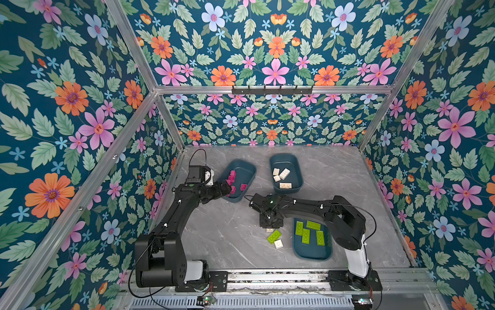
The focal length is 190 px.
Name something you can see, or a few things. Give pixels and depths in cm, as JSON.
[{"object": "green long brick", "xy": [276, 234], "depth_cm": 87.0}, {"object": "green long brick", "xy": [306, 234], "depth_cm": 86.1}, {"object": "green long brick", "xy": [299, 227], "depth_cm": 88.4}, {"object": "white small brick", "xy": [278, 244], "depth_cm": 83.7}, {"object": "black bracket on rail", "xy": [264, 92], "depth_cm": 93.3}]
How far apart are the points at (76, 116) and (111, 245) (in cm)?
47.0
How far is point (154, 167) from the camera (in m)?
0.99
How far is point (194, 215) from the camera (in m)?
0.94
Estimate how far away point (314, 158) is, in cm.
116.7
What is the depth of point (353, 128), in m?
1.15
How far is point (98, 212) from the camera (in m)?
0.66
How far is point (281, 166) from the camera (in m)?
1.10
